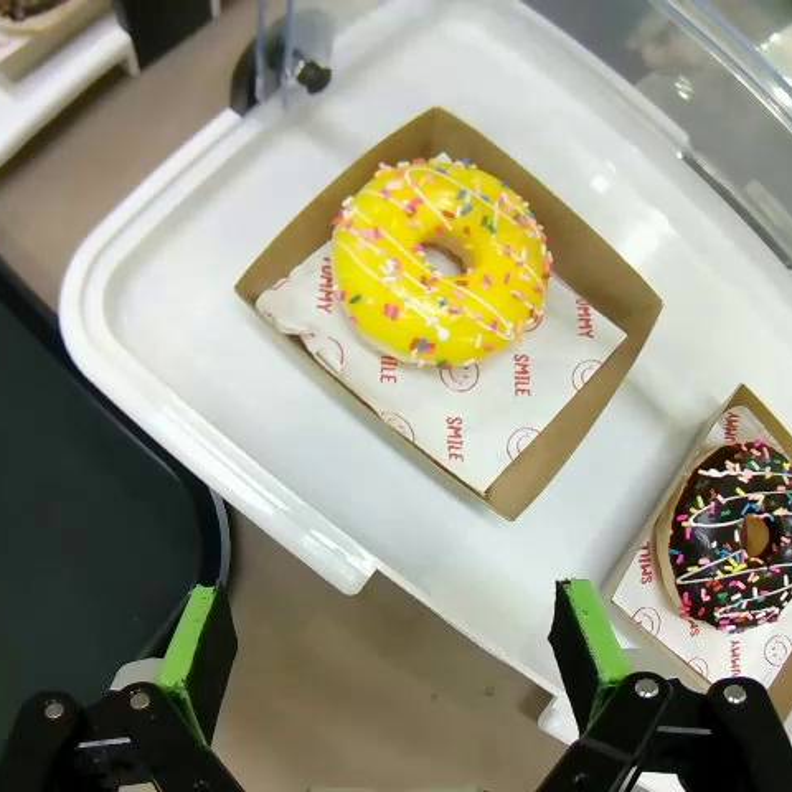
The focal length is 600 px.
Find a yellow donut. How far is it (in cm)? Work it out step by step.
Position in the image: (428, 317)
Edges: (334, 264), (550, 264)
Apparent size = 550 - 334 = 216 px
Physical size: about 8.7 cm
Depth = focal length * physical size / apparent size = 600 * 8.7 / 216 = 24.2 cm
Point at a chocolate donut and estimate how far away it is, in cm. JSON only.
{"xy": [736, 576], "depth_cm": 23.7}
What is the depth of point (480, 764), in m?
0.241
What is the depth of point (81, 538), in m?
0.216
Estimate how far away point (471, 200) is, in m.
0.233
